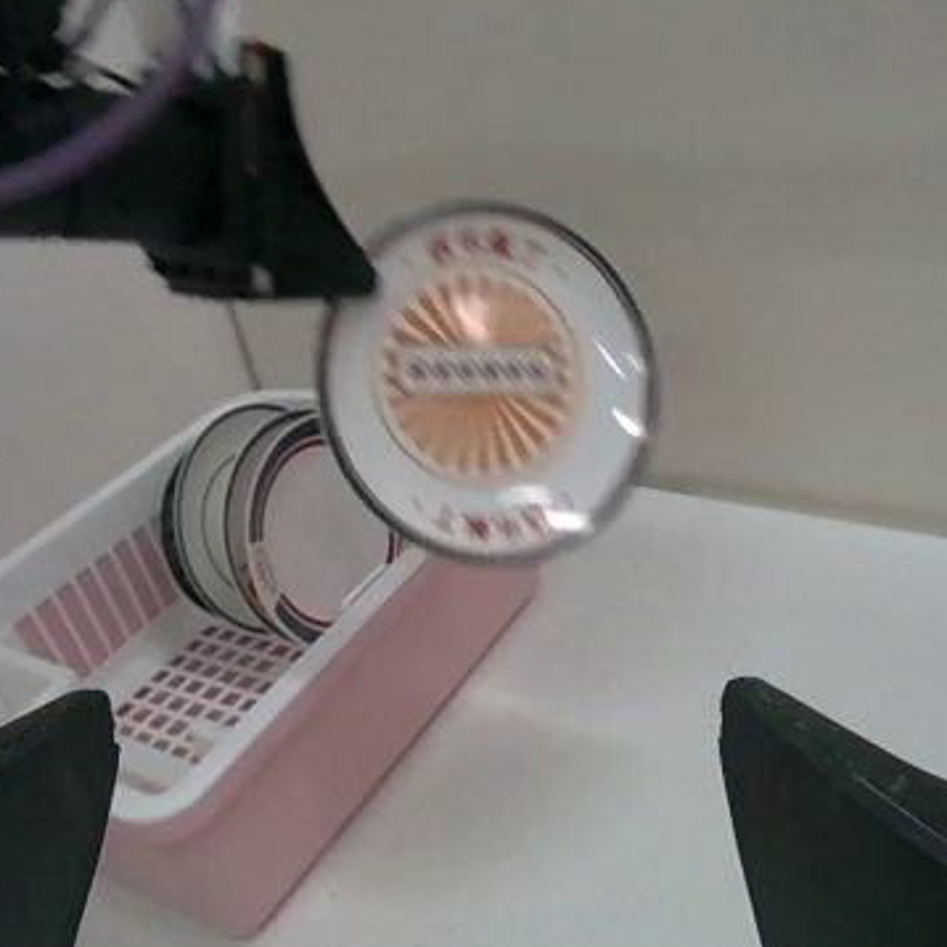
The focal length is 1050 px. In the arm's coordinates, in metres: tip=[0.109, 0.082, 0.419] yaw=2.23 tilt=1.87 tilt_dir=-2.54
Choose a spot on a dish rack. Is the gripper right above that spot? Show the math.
Dish rack: at (255, 736)
Where the gripper would land: below the picture
Offset right in the picture ≈ -0.150 m
Offset up in the picture ≈ 0.301 m
Picture right, in the arm's axes = (cos(yaw), sin(yaw)) = (cos(2.23), sin(2.23)) = (-0.612, 0.790)
Picture up, in the arm's axes = (-sin(yaw), cos(yaw)) = (-0.790, -0.612)
Move = offset right × picture right + offset up × picture up = -0.150 × (-0.612, 0.790) + 0.301 × (-0.790, -0.612) = (-0.146, -0.303) m
Target = tip + move = (0.109, 0.082) + (-0.146, -0.303) = (-0.037, -0.221) m
Length of the move = √((-0.146)² + (-0.303)²) = 0.336 m
Lined up (within 0.02 m)? 0.336 ≥ 0.02, so no
